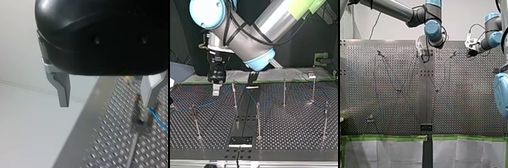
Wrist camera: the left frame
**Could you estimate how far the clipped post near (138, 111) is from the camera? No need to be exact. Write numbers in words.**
Three hundred six millimetres.

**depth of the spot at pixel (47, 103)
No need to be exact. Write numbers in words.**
One thousand six hundred twenty-three millimetres.

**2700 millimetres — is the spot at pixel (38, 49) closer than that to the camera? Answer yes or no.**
Yes.

